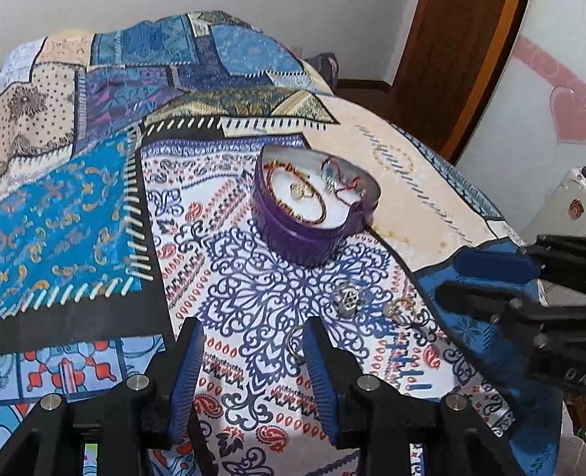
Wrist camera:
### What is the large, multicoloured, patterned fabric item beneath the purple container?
A patchwork bedspread

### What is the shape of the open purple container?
Heart-shaped

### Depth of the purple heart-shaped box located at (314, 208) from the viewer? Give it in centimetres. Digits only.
21.2

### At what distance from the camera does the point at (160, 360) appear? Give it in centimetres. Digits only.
8.4

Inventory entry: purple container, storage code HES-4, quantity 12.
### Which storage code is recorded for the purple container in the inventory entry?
The storage code recorded for the purple container is HES-4.

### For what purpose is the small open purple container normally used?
Storing jewellery or trinkets

